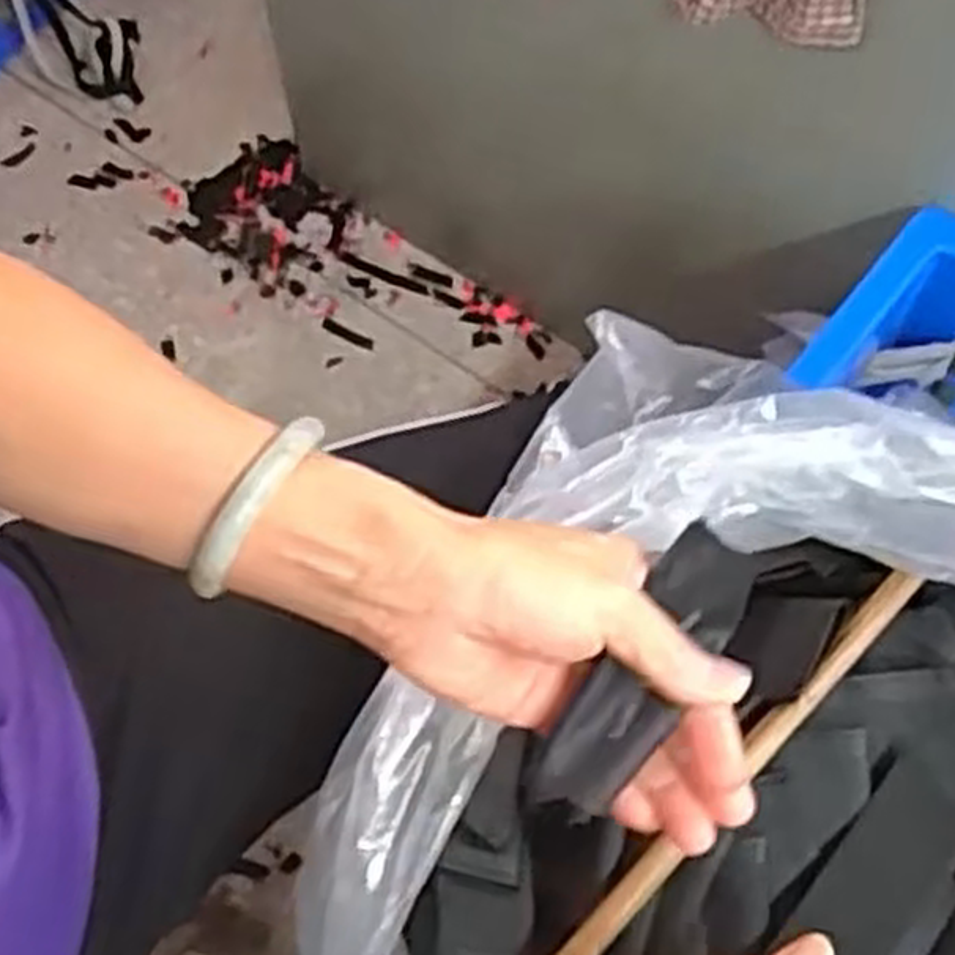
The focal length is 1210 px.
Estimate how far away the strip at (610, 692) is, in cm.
41.3
